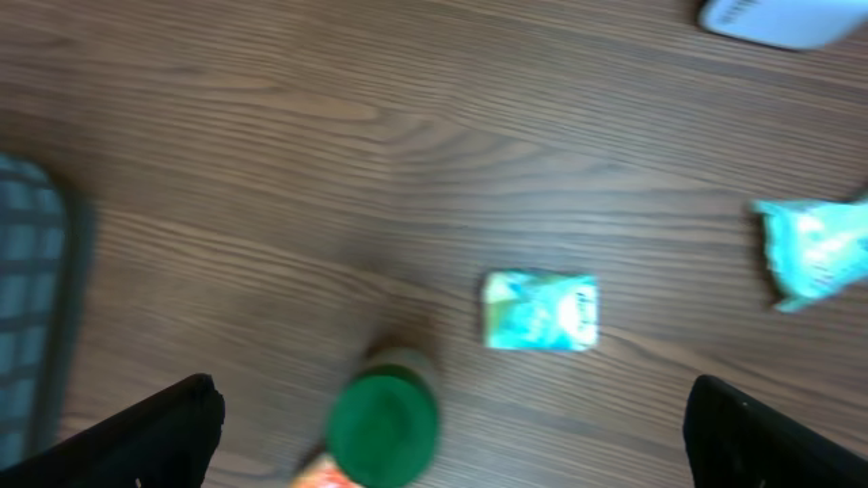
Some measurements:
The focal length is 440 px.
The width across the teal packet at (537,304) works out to 2.0 in.
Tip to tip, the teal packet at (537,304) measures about 3.0 in.
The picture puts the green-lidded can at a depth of 9.5 in.
